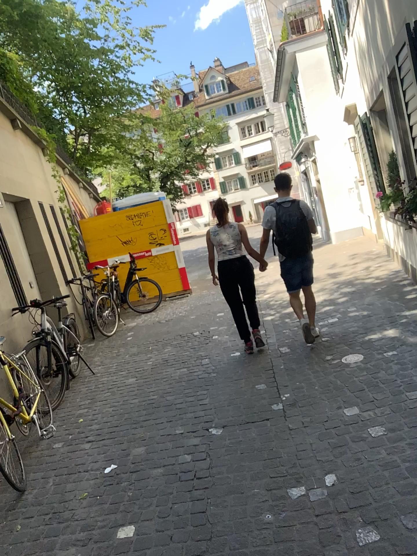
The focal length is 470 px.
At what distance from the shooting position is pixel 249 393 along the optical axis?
3.92 m

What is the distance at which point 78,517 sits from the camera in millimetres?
2600

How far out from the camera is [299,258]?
469cm

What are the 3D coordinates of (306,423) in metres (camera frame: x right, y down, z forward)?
(0.66, 0.99, 3.15)

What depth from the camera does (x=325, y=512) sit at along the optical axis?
223 cm

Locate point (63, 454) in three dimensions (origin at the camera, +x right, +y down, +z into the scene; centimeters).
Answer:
(-109, 133, 348)

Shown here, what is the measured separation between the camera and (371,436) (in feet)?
9.05

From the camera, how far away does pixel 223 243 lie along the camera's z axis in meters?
4.84

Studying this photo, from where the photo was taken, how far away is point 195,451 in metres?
3.08

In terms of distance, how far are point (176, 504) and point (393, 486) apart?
113 cm

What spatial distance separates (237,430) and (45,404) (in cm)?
217

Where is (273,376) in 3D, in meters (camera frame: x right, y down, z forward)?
(0.58, 0.90, 4.20)

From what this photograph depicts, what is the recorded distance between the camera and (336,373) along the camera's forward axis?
3.86 m

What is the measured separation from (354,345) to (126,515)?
2.66 meters

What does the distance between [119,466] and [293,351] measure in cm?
221

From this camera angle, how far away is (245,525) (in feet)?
7.38
